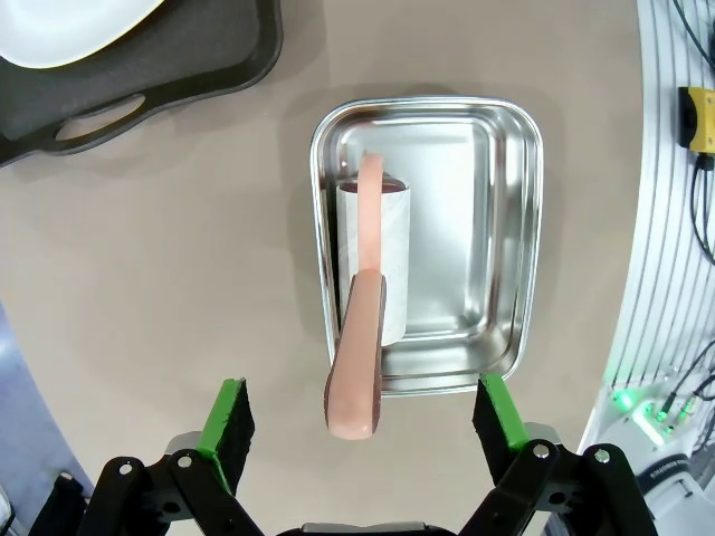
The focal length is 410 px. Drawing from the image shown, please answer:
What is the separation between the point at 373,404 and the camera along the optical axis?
0.419ft

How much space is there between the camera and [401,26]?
0.227 metres

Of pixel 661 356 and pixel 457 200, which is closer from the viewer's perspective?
pixel 457 200

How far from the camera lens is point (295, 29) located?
0.748ft

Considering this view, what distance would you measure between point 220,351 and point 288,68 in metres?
0.223

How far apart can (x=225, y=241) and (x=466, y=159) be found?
179 mm

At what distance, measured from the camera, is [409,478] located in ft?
1.230

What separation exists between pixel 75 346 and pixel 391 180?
1.076 feet

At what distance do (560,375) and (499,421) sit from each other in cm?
26.8

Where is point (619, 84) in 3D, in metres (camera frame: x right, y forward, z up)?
(0.196, 0.233, 0.142)

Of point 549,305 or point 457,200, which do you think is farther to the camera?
point 549,305

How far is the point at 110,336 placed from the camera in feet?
1.036

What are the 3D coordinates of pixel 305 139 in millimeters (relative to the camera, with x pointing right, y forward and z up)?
(-33, 256, 89)

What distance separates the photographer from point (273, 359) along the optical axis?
320mm

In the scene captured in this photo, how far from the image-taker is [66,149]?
0.213 meters

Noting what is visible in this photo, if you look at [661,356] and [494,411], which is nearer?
[494,411]

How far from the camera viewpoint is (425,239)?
0.917 ft
